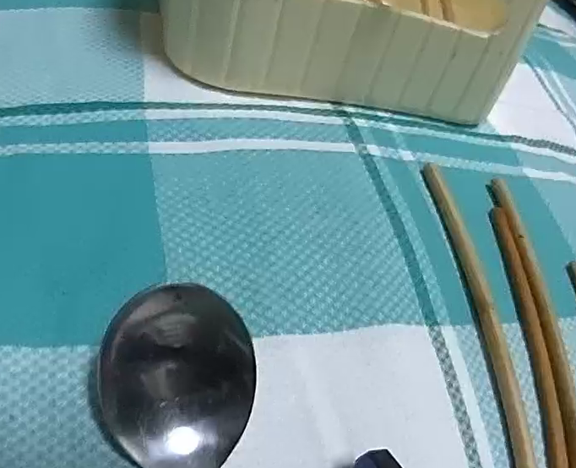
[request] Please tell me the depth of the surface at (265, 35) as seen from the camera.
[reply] 7.1 in
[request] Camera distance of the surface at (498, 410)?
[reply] 5.5 in
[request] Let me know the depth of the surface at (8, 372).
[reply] 4.2 in
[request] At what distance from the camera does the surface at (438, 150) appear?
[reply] 8.4 in
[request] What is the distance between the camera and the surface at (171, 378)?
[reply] 3.9 in
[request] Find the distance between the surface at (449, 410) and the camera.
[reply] 5.3 in
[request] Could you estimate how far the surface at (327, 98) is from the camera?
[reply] 8.2 in
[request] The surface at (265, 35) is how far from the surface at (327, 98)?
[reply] 1.5 in
